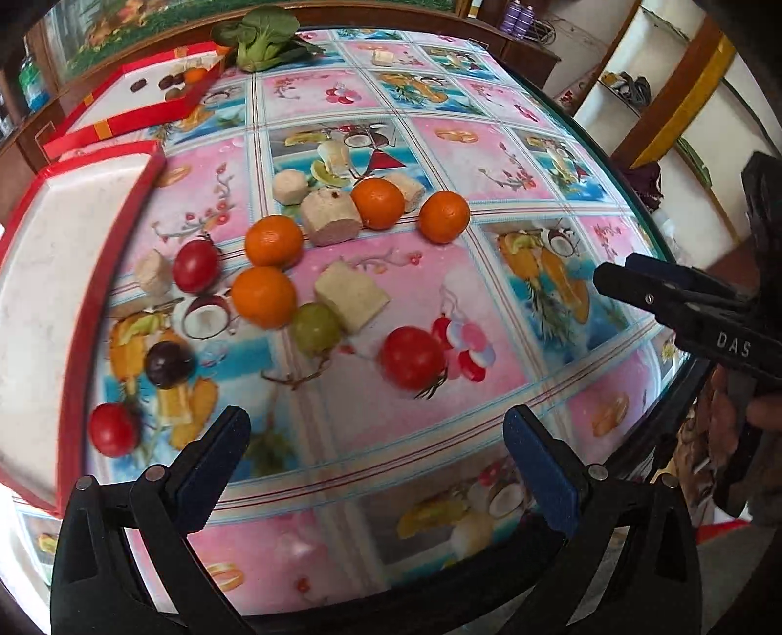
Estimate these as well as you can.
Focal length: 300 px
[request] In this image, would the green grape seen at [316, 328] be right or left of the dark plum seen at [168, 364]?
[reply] right
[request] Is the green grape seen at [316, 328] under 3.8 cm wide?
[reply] yes
